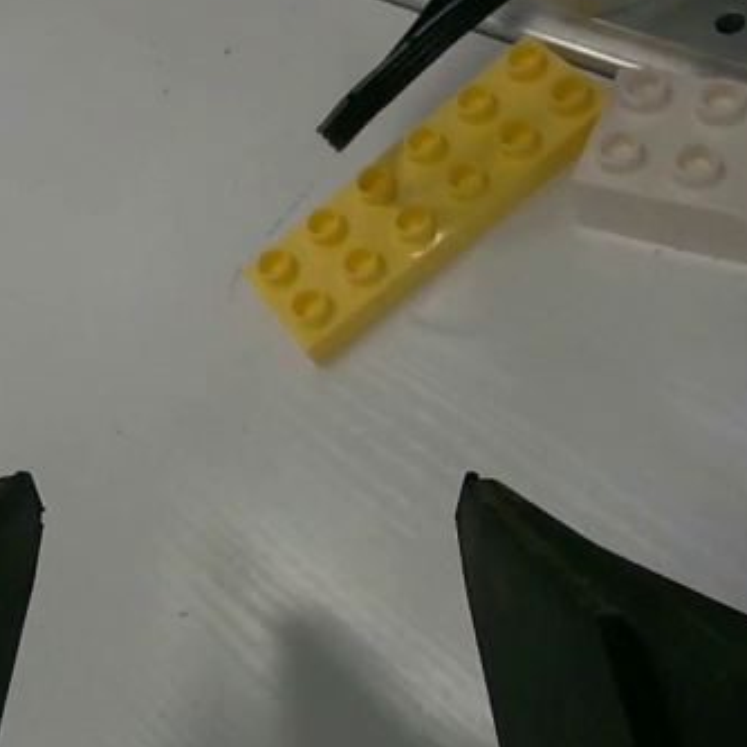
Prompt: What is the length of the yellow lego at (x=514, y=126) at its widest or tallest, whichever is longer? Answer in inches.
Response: 3.6

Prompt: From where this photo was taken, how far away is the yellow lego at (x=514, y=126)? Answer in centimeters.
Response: 20.9

